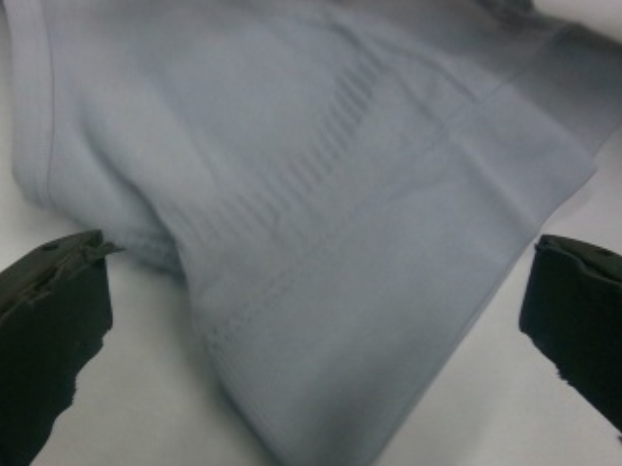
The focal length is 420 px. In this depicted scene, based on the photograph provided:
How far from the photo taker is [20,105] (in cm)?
12.9

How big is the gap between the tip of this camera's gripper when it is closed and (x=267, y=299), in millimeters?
27

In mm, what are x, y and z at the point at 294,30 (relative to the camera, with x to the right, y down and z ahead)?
(-7, -86, 179)

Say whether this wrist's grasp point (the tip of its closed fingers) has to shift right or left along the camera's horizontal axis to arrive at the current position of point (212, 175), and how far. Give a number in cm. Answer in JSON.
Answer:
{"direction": "left", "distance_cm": 3.4}

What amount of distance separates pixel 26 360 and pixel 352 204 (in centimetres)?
11.7

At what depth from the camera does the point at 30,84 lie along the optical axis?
132 millimetres

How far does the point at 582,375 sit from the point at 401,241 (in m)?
0.09

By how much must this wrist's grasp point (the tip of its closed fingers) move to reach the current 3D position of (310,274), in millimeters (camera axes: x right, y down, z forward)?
(-1, 6, 28)

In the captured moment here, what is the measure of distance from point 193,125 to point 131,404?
0.10m

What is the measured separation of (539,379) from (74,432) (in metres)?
0.15

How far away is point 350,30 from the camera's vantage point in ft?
0.60

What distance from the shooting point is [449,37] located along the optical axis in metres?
0.23

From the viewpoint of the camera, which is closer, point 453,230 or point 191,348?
point 191,348

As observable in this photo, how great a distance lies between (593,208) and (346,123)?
123mm

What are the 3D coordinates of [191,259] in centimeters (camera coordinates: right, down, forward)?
(-3.7, 0.8, 12.7)

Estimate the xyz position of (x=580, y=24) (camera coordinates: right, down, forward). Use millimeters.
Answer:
(170, -133, 281)

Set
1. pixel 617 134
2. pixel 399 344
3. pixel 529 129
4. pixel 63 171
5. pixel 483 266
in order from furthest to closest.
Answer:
pixel 617 134 → pixel 529 129 → pixel 483 266 → pixel 399 344 → pixel 63 171

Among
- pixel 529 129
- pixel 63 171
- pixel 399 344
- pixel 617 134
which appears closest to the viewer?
pixel 63 171

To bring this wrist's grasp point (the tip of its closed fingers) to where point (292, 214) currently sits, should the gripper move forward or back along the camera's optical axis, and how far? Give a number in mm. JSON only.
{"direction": "forward", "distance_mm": 33}

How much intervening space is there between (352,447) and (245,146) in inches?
4.14

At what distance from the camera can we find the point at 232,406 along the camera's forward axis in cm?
12.9

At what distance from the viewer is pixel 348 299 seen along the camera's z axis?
0.15m

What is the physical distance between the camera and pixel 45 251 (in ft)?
0.25

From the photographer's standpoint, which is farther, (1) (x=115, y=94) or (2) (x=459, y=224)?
(2) (x=459, y=224)

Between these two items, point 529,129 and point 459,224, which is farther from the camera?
point 529,129

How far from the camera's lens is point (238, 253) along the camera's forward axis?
0.13 metres

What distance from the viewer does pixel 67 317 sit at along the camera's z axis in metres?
0.07
